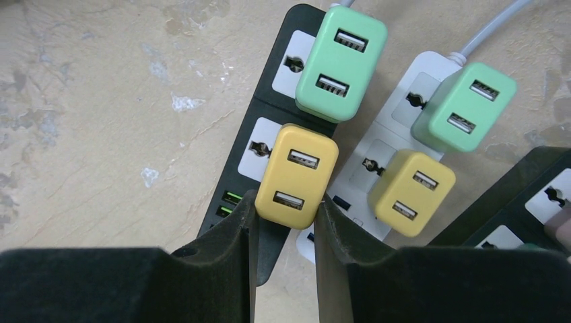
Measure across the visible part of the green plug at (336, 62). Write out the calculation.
True size ≈ 2.5 cm
Edge pixels: (310, 52), (371, 77)
Size in the image = √((371 − 310)² + (77 − 52)²) = 66 px
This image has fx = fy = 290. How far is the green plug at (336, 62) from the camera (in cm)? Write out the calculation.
Distance from the camera = focal length × true size / size in the image = 290 × 2.5 / 66 = 11.0 cm
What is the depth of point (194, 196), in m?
0.246
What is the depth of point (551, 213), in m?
0.175
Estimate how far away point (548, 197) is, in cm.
17.8
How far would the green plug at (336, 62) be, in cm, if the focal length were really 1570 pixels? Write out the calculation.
Distance from the camera = focal length × true size / size in the image = 1570 × 2.5 / 66 = 59.5 cm
